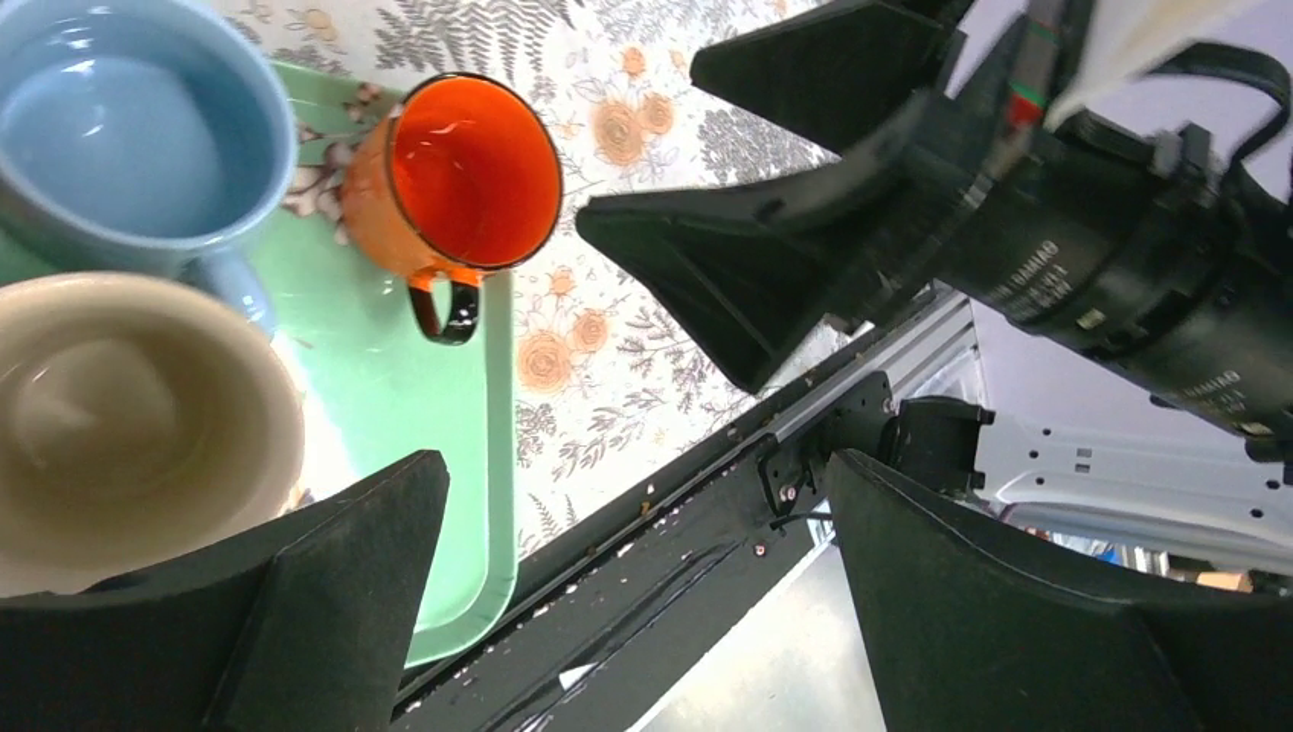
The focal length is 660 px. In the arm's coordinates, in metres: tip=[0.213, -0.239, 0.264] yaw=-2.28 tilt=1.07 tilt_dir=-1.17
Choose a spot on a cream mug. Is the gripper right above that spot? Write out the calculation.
Cream mug: at (150, 400)
Where the gripper would land: (339, 418)
Gap right in the picture ≈ -0.080 m
Gap up in the picture ≈ 0.010 m
Picture right, in the arm's axes = (cos(yaw), sin(yaw)) = (cos(-2.28), sin(-2.28)) = (-0.651, -0.759)
Picture up, in the arm's axes = (-sin(yaw), cos(yaw)) = (0.759, -0.651)
Move = gap right × picture right + gap up × picture up = -0.080 × (-0.651, -0.759) + 0.010 × (0.759, -0.651) = (0.060, 0.054) m
Target = tip + move = (0.213, -0.239) + (0.060, 0.054) = (0.273, -0.185) m
Length of the move = √(0.060² + 0.054²) = 0.081 m
Lined up (within 0.02 m)? 0.081 ≥ 0.02, so no
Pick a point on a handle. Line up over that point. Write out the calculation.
Handle: at (450, 334)
Where the gripper would land: (339, 418)
Gap right in the picture ≈ 0.032 m
Gap up in the picture ≈ 0.042 m
Picture right, in the arm's axes = (cos(yaw), sin(yaw)) = (cos(-2.28), sin(-2.28)) = (-0.651, -0.759)
Picture up, in the arm's axes = (-sin(yaw), cos(yaw)) = (0.759, -0.651)
Move = gap right × picture right + gap up × picture up = 0.032 × (-0.651, -0.759) + 0.042 × (0.759, -0.651) = (0.011, -0.052) m
Target = tip + move = (0.213, -0.239) + (0.011, -0.052) = (0.224, -0.291) m
Length of the move = √(0.011² + (-0.052)²) = 0.053 m
Lined up to begin with (within 0.02 m)? 0.053 ≥ 0.02, so no
